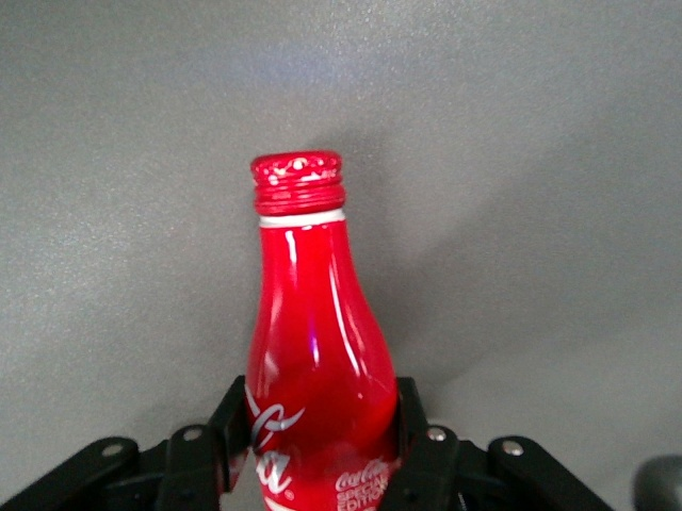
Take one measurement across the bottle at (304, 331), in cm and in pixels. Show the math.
Physical span ≈ 3.7 cm
Endpoints: (254, 333), (378, 329)
Apparent span = √((378 - 254)² + (333 - 329)²) = 124 px
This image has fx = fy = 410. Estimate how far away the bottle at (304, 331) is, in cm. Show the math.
Depth = focal length × physical span / apparent span = 410 × 3.7 / 124 = 12.2 cm
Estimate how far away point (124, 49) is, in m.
0.139
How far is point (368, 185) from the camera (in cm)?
15.3
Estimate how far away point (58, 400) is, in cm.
16.1
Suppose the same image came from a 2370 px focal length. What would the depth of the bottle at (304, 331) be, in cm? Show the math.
Depth = focal length × physical span / apparent span = 2370 × 3.7 / 124 = 70.7 cm
